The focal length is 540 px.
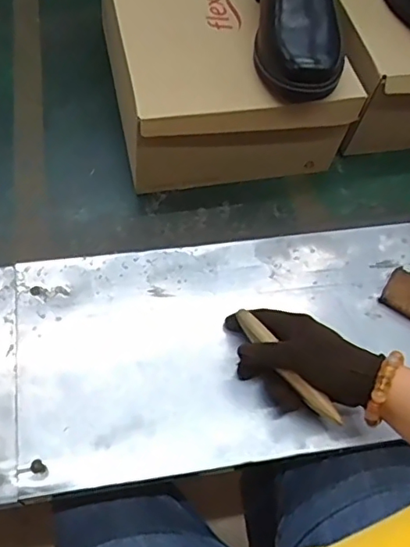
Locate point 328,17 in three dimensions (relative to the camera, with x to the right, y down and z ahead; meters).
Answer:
(0.131, -0.273, 0.570)

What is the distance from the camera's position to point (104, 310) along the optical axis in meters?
0.562

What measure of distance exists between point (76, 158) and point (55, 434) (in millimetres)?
346

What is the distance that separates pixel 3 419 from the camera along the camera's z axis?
0.506 m

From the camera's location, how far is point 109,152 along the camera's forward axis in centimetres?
69.2

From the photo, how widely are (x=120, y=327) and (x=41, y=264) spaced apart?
0.110 metres

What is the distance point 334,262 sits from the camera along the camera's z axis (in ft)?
2.028

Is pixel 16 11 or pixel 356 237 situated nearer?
pixel 356 237

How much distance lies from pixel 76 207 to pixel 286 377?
316mm

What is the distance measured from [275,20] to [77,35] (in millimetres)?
344

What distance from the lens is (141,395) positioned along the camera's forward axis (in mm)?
530

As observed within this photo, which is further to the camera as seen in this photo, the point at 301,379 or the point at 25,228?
the point at 25,228

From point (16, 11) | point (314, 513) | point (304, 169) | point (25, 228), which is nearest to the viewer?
point (314, 513)

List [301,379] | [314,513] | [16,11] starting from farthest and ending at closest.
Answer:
[16,11] → [314,513] → [301,379]

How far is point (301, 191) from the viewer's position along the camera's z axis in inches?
26.99

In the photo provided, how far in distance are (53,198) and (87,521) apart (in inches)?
14.20

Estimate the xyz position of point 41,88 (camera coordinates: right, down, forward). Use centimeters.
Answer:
(-22.8, -25.7, 72.2)

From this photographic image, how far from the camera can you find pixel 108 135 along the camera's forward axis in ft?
2.313

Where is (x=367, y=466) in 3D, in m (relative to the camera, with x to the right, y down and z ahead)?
(0.161, 0.191, 0.574)

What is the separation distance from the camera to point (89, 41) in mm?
764

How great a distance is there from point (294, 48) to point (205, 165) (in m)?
0.164

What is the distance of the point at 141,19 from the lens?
2.097 ft

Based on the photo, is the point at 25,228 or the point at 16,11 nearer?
the point at 25,228
